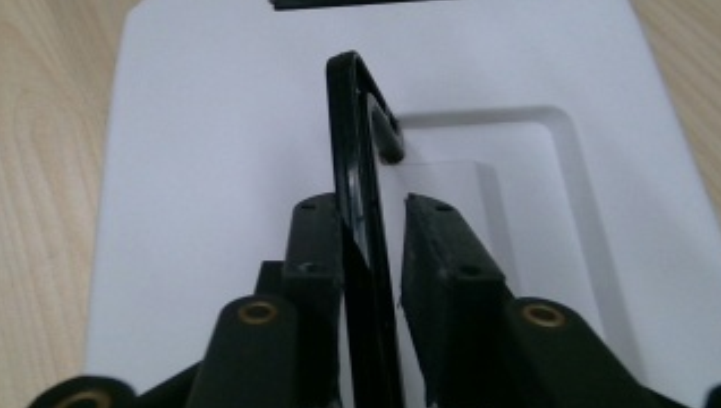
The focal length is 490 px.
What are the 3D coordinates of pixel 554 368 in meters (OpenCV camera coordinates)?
(0.022, 0.019, 0.060)

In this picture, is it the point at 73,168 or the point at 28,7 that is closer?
the point at 73,168

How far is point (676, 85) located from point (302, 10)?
0.470ft

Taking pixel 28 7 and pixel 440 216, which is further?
pixel 28 7

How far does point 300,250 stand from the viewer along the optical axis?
0.08 m

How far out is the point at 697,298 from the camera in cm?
13.7

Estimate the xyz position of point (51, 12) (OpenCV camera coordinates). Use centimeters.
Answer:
(-12.8, -7.9, 19.1)

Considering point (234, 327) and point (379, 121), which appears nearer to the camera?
point (234, 327)

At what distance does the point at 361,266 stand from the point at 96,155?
130 mm

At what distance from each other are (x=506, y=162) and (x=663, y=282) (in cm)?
5.2

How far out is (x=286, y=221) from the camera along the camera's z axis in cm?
13.8

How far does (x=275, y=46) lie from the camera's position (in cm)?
15.7

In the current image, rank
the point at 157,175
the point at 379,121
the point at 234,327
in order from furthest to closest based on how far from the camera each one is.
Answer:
the point at 157,175 > the point at 379,121 > the point at 234,327

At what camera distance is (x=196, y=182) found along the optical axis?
0.14m

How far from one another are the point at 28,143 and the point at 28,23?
5.7 cm

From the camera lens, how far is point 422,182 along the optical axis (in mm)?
148

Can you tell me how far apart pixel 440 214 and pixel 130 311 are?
0.290 feet

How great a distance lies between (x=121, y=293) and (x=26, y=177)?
0.07 metres

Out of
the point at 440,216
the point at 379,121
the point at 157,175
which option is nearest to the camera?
the point at 440,216

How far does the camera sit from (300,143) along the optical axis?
0.15 meters

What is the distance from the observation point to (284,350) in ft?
0.20

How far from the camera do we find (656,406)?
0.179 ft

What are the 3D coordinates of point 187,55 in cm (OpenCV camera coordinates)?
(-5.6, -4.8, 15.5)
